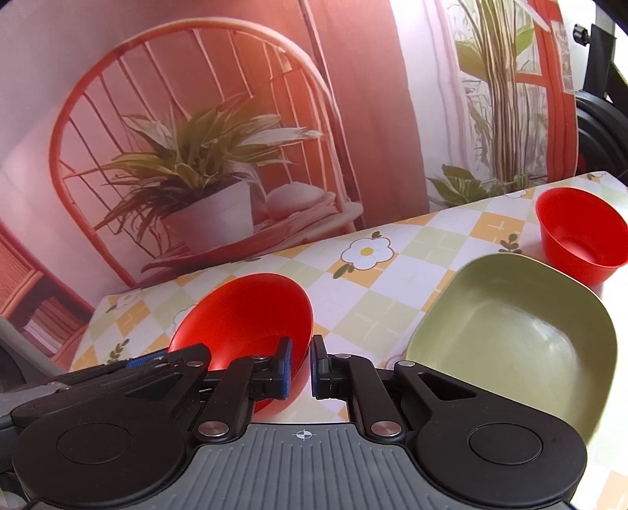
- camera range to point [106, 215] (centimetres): 36.4
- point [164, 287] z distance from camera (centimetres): 40.6
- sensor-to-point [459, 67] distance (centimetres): 29.9
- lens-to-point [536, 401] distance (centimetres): 13.8
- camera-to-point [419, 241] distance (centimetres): 30.0
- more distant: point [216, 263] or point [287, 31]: point [216, 263]
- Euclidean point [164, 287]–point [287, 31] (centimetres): 38.6
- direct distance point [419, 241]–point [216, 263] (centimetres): 31.0
